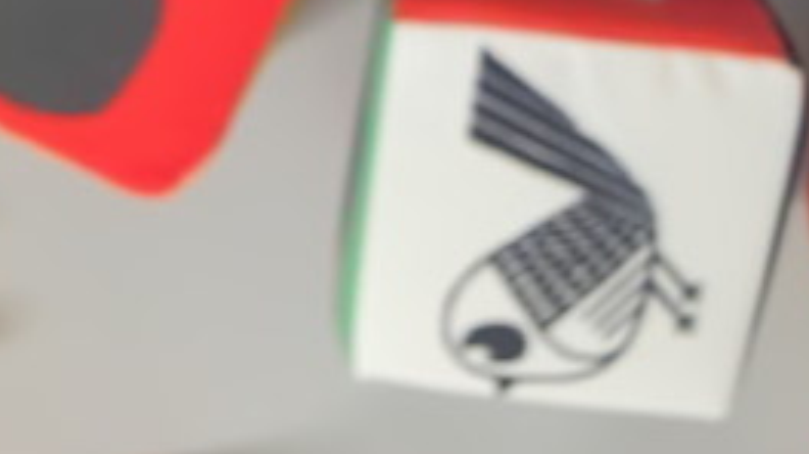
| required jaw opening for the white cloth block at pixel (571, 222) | 8 cm |
